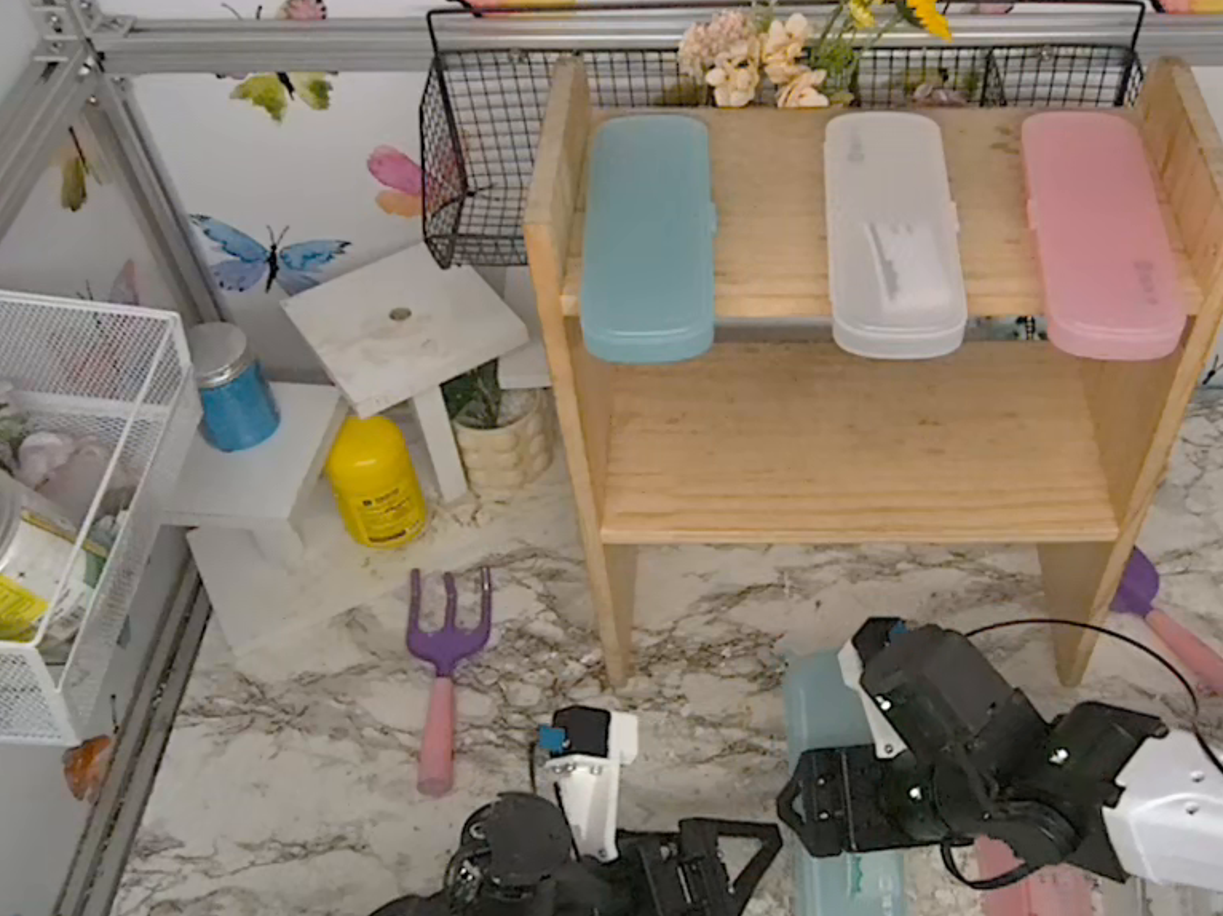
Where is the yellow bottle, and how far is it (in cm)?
(380, 490), 103.7 cm
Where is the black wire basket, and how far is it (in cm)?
(479, 107), 97.8 cm
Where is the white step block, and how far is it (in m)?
(272, 572), 1.080 m
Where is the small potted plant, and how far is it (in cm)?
(502, 431), 108.7 cm
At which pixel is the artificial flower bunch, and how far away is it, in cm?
(763, 56), 82.5 cm
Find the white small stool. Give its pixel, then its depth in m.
(398, 326), 0.970 m
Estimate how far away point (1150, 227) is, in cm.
71.3
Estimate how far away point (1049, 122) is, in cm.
77.3
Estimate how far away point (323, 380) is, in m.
0.954
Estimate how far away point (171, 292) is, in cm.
112.0
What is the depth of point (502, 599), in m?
1.084
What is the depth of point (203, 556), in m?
1.093
